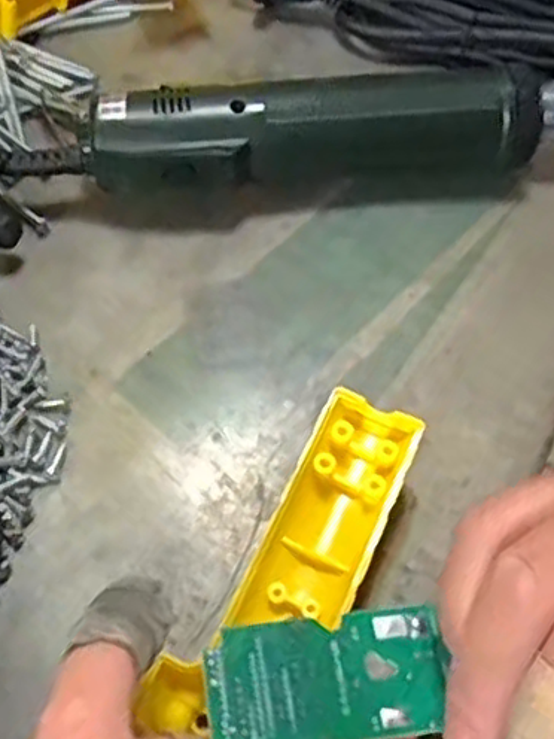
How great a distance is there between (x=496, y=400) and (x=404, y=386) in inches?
1.35

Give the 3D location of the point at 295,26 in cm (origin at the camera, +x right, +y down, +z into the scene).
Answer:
(1.0, -17.9, 45.3)

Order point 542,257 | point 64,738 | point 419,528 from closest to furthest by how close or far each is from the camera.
point 64,738 < point 419,528 < point 542,257

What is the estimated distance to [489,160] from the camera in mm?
373

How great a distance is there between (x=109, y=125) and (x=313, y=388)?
0.14 m

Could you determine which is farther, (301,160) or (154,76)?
(154,76)

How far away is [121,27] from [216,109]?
13.5cm

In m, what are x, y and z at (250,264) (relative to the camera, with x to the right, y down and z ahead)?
(-0.011, -0.043, 0.360)

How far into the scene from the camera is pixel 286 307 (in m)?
0.35

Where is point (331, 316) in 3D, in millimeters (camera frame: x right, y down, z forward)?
(21, -21, 345)

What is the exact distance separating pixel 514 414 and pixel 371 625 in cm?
11.8

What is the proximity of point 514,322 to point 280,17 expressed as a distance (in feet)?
0.71

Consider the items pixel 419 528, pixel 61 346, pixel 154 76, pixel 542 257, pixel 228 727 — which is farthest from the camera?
pixel 154 76

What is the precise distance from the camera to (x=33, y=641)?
0.900ft

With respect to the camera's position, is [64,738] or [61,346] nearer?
[64,738]

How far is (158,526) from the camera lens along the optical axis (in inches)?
11.74

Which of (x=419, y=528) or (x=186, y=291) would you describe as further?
(x=186, y=291)

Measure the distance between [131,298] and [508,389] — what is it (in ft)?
0.50

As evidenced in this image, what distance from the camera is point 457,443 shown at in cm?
32.1

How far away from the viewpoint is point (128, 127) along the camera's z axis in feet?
1.15

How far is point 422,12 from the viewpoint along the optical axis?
44.3 cm

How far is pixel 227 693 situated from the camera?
228 mm

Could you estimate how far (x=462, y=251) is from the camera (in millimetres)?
369
